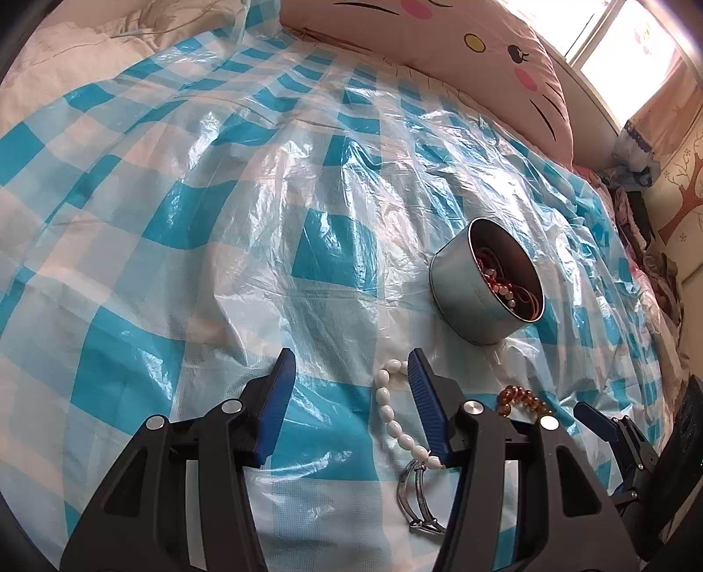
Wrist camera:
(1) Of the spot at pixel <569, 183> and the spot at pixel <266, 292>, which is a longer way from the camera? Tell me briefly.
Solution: The spot at pixel <569, 183> sits farther back.
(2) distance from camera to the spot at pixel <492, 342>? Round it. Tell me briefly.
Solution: I'd estimate 0.20 m.
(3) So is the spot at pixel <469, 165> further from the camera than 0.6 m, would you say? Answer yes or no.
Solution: no
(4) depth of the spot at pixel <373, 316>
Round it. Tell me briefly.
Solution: Its depth is about 0.16 m.
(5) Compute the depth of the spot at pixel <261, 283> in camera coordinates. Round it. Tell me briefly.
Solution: Maybe 0.14 m.
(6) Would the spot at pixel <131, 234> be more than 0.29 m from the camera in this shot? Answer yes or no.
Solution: no
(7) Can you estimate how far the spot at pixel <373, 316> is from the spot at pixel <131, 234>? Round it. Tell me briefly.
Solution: Estimated: 0.16 m.
